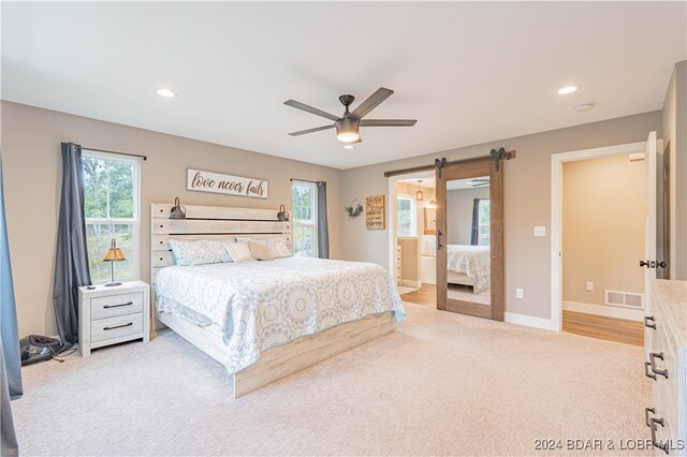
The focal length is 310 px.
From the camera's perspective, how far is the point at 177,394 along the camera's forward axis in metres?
2.36

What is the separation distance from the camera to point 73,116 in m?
3.34

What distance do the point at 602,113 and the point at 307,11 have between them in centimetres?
329

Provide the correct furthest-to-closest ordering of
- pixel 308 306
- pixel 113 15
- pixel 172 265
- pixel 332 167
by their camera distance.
pixel 332 167, pixel 172 265, pixel 308 306, pixel 113 15

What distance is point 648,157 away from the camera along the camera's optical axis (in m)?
2.67

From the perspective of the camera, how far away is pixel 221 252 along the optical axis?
402 cm

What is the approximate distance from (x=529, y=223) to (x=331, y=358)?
9.88 ft

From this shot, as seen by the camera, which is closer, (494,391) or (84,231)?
(494,391)

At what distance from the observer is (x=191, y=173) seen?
13.8 feet

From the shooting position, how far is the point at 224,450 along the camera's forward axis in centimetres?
177

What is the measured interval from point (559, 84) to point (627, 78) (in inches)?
19.1

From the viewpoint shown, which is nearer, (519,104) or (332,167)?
(519,104)

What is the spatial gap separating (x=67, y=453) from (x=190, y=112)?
2.87 m

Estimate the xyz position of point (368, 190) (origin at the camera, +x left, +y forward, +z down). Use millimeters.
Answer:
(-475, 5926, -718)

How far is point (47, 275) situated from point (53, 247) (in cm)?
28

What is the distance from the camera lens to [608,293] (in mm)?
4395

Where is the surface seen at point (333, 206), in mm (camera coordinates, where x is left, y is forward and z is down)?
(202, 6246, -437)

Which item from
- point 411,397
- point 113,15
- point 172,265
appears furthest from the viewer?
point 172,265

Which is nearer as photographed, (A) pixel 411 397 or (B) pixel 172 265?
(A) pixel 411 397

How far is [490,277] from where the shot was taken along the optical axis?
4.34 m

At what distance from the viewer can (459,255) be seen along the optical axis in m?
4.70

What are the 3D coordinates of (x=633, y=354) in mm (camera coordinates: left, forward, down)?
(-2829, 3066, 1229)

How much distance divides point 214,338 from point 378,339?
1714 millimetres
